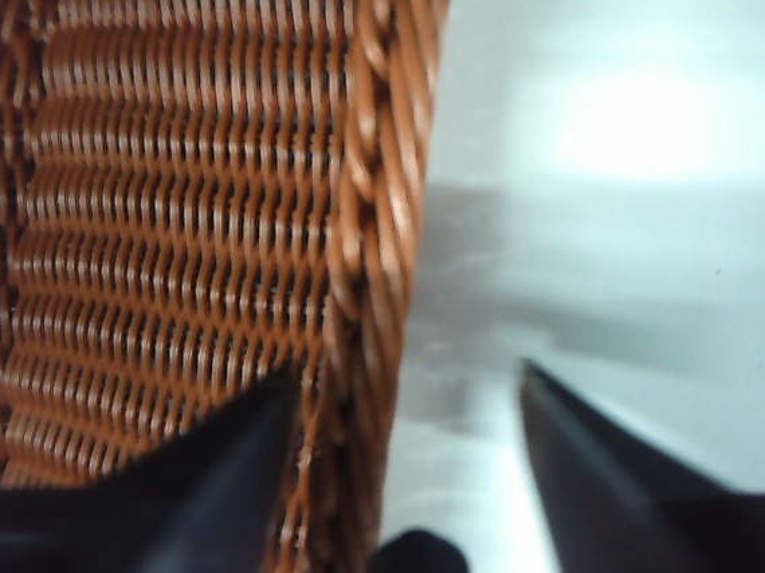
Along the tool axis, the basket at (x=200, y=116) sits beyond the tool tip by 3.3 inches.
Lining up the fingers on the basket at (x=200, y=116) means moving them 2.5 inches left and 1.8 inches up.
